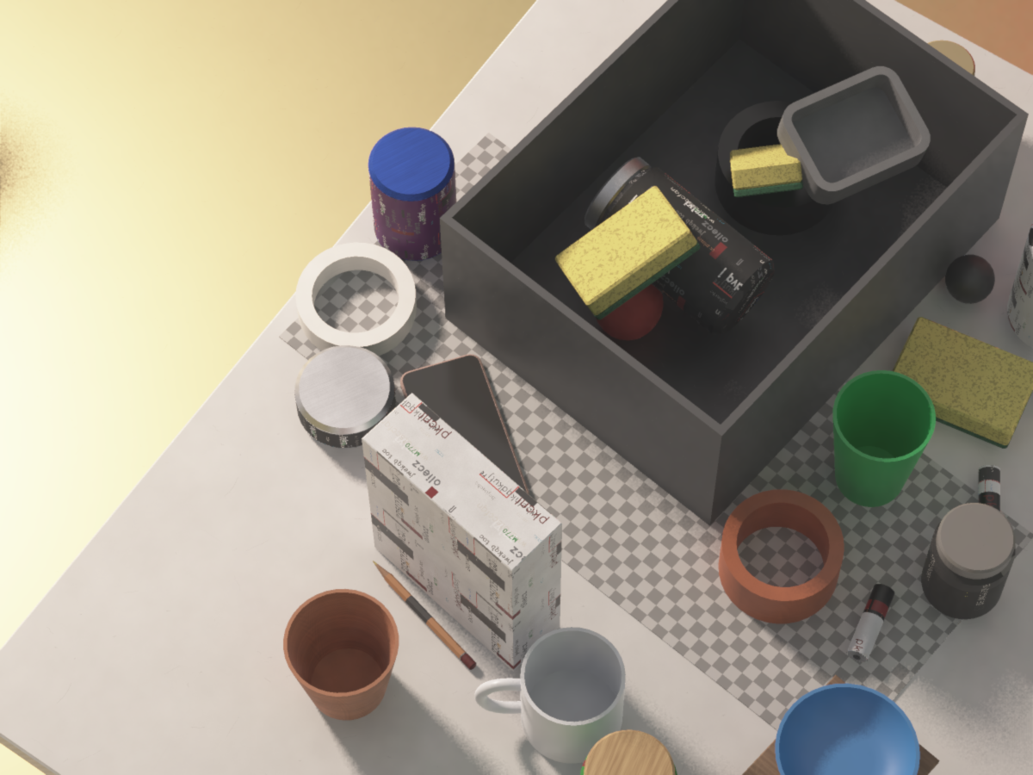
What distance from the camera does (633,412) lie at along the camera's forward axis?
91.90 inches

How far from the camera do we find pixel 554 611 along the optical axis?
91.00 inches

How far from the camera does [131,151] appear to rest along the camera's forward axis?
10.820ft

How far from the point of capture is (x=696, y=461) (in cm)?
231.4

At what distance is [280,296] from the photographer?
10.527ft

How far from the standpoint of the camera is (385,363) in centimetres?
242.8

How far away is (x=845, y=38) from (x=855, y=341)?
0.280m

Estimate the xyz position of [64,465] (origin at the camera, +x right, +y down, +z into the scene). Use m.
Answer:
(-0.493, 0.085, 3.113)

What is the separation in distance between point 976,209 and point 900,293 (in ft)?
0.345

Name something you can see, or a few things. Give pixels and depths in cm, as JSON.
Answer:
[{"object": "mug", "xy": [565, 693], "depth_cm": 232.1}, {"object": "tray", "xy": [854, 134], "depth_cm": 242.8}]

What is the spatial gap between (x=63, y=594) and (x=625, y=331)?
0.522 meters

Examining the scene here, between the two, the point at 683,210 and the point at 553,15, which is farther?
the point at 553,15

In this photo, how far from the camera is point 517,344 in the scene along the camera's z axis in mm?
2408

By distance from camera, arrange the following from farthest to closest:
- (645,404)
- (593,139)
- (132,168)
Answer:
(132,168), (593,139), (645,404)

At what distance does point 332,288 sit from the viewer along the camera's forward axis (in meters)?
2.499

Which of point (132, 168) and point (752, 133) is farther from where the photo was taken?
point (132, 168)

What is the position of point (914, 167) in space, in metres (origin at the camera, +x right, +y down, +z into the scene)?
(0.356, -0.197, 2.549)

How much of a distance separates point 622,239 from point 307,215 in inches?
37.85
